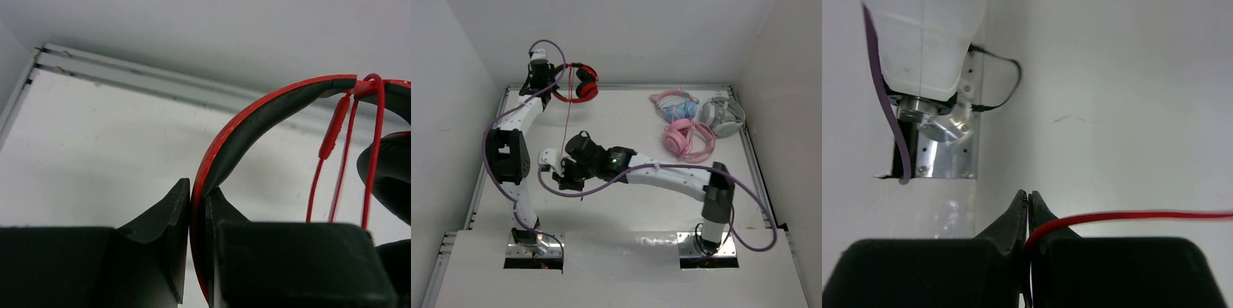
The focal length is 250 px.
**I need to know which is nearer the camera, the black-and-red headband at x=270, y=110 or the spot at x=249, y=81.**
the black-and-red headband at x=270, y=110

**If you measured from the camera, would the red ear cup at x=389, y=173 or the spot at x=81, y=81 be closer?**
the red ear cup at x=389, y=173

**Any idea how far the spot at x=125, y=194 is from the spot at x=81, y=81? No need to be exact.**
19 centimetres

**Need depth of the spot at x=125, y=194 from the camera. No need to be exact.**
33 centimetres

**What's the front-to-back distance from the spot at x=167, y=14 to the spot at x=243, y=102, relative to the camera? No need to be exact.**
8 centimetres

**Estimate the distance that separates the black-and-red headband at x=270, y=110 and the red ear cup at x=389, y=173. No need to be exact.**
9 centimetres

